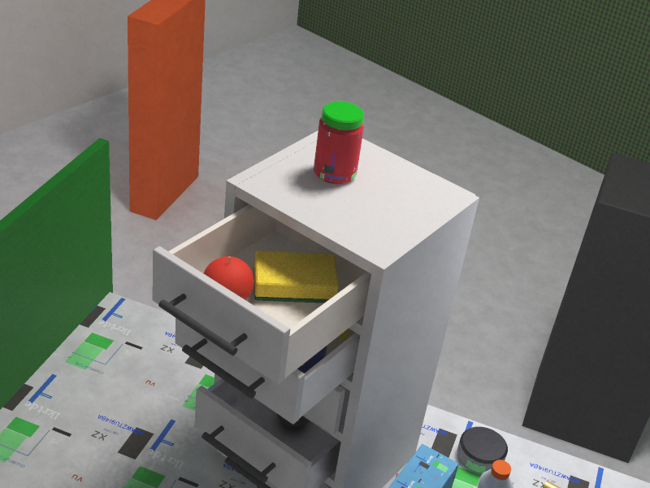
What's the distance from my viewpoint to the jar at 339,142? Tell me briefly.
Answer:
Approximately 4.3 ft.
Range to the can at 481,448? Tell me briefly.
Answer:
That's 5.6 ft.
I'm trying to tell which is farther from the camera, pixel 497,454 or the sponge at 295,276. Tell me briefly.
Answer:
Pixel 497,454 is the farther one.
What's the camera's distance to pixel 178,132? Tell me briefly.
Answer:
Maybe 11.9 ft.
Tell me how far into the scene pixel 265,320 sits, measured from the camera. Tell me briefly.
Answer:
I'd say 3.8 ft.
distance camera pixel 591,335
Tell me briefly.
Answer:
That's 9.1 ft.
